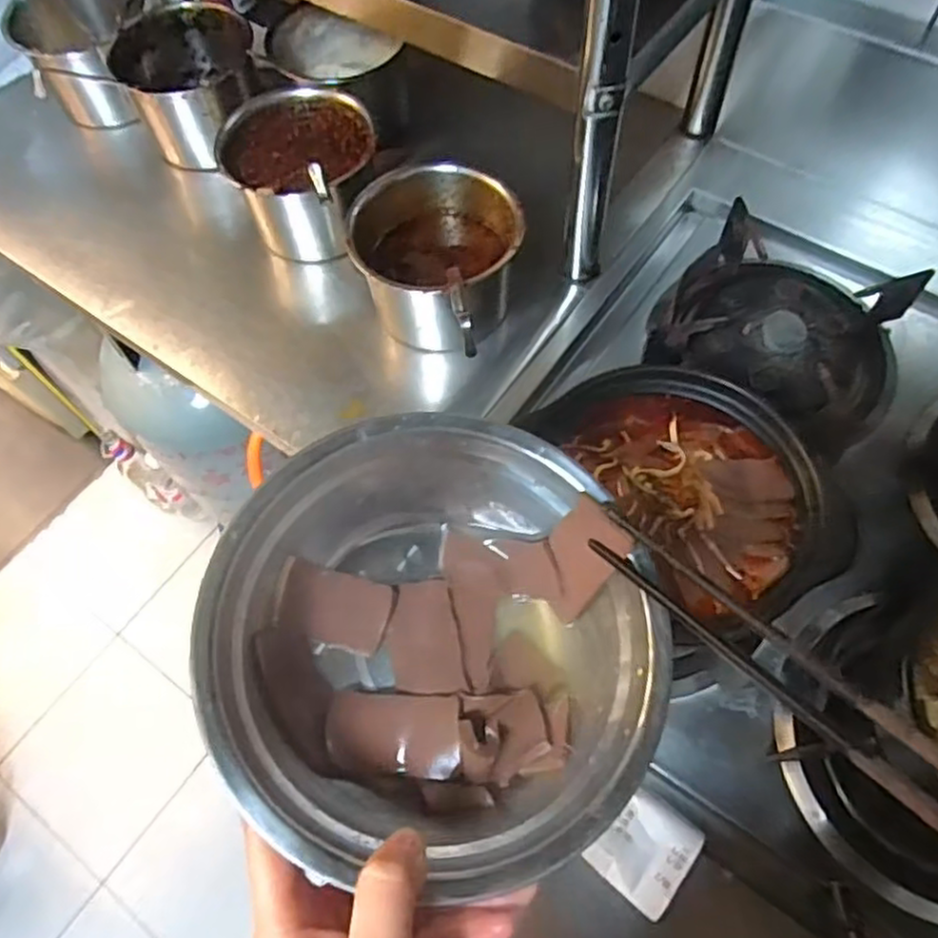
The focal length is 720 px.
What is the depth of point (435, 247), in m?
0.631
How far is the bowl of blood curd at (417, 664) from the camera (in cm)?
31.7
